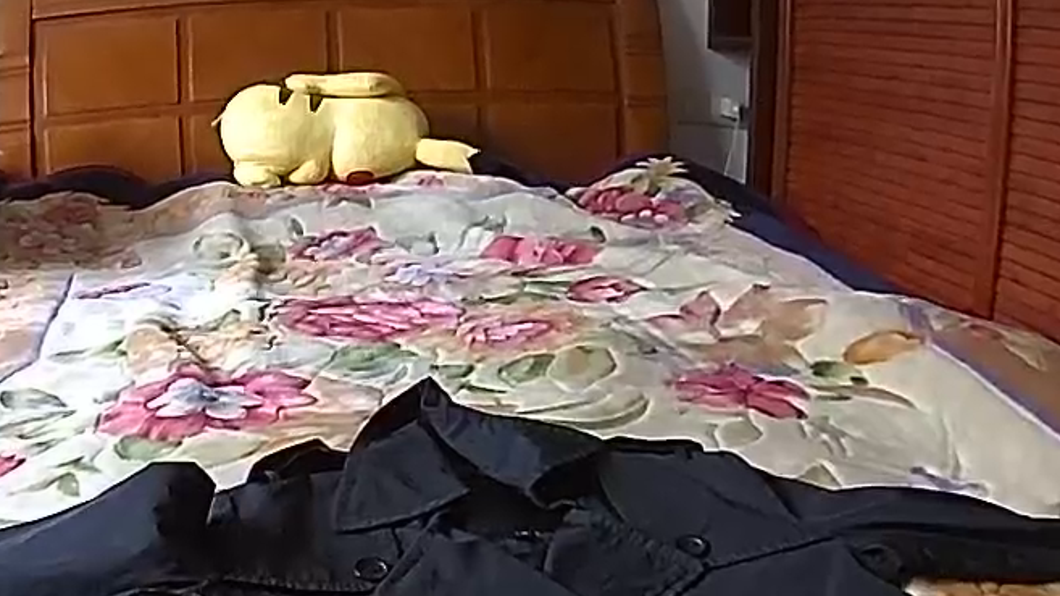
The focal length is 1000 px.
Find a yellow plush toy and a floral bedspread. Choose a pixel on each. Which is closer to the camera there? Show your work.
Yellow plush toy: pixel (326, 130), depth: about 165.2 cm
Floral bedspread: pixel (220, 327), depth: about 111.8 cm
Depths: 111.8 < 165.2
Closer: floral bedspread
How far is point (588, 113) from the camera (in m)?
1.910
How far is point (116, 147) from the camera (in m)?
1.806
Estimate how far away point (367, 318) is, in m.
1.141
